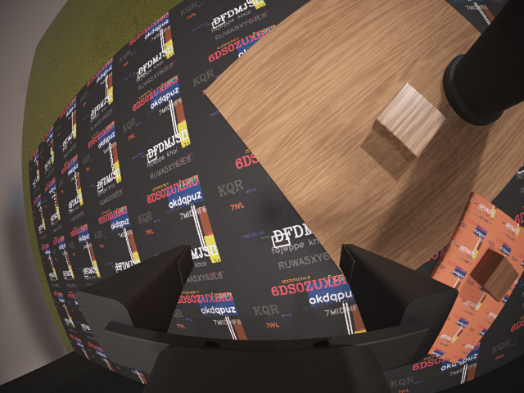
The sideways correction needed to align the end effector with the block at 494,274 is 9.5 in right.
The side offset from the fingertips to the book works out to 8.8 in right.
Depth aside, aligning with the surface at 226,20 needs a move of 2.4 in left and 10.4 in up.
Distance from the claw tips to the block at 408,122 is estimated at 7.3 in.
